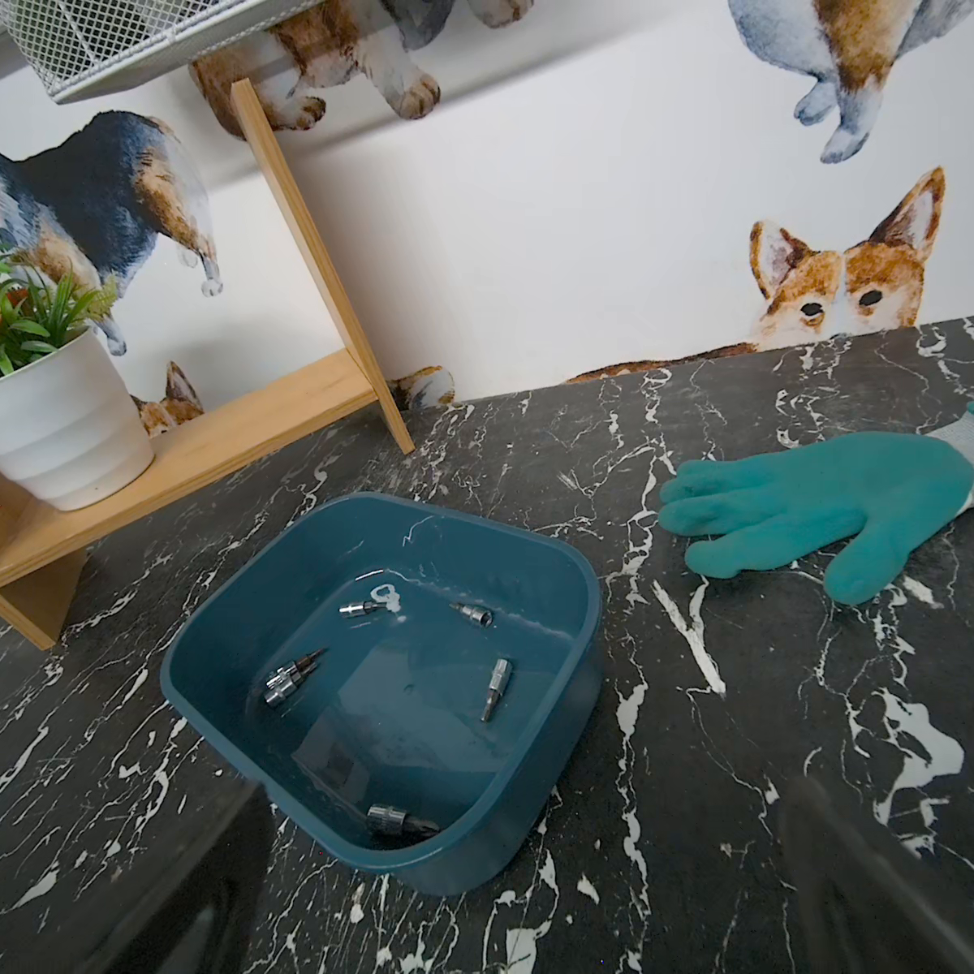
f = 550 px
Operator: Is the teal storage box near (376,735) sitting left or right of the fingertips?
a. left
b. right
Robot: a
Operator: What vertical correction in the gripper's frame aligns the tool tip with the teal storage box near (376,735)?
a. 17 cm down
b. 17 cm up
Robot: a
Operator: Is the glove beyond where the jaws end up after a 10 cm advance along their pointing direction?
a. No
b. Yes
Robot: b
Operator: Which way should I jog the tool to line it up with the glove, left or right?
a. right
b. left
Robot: a
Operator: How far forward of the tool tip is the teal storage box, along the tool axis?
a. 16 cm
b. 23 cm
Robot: a
